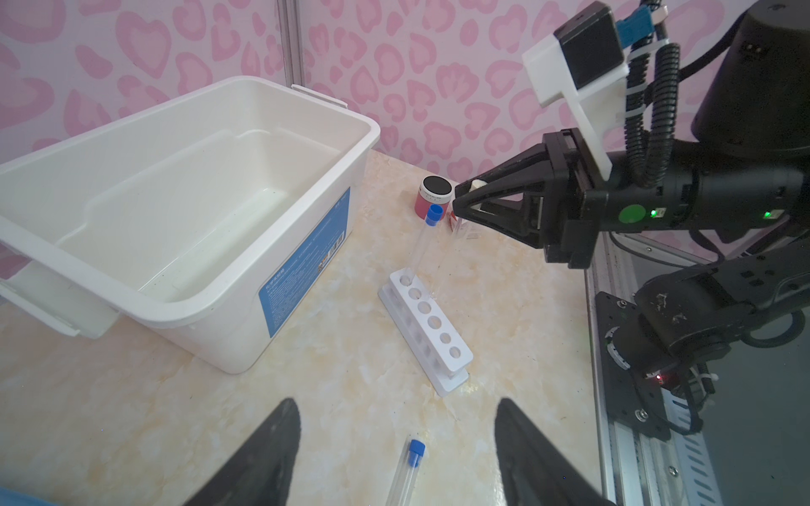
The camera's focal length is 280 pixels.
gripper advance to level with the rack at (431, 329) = 20.4 centimeters.
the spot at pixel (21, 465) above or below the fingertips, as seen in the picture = Below.
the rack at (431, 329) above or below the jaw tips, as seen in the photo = Above.
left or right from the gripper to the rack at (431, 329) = Right.
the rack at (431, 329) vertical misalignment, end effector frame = 14.3 centimeters down.
